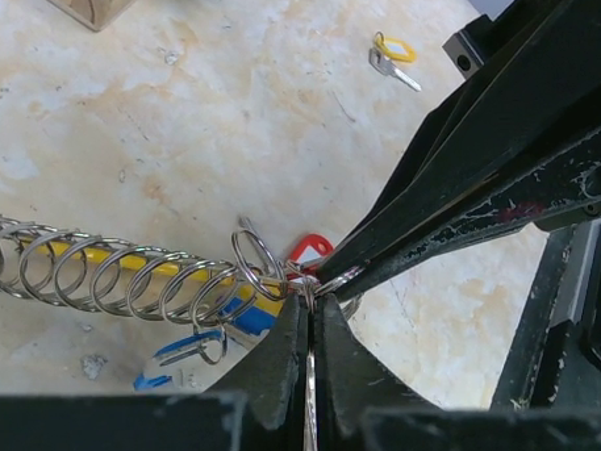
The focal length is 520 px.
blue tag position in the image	179,359
